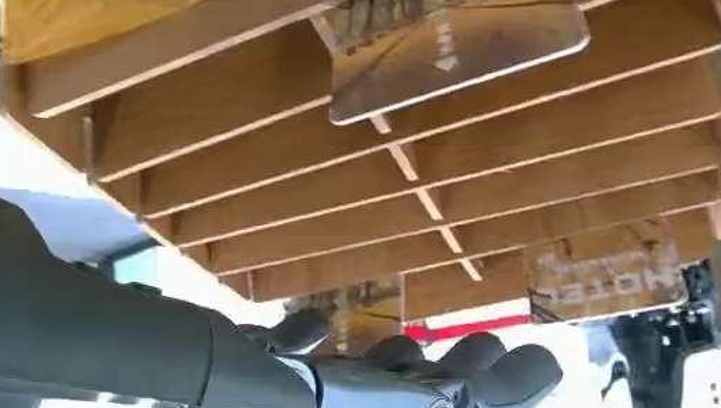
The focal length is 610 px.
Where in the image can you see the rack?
(268, 133)

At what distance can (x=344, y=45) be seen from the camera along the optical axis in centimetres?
13.8

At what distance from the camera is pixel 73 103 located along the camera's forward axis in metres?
0.178

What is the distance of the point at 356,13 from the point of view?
5.60 inches

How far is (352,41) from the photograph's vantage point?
0.451 feet

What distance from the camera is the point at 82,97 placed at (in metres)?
0.175

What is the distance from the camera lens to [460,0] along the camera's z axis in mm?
129

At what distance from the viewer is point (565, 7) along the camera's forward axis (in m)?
0.115

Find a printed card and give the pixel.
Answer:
[460,34]
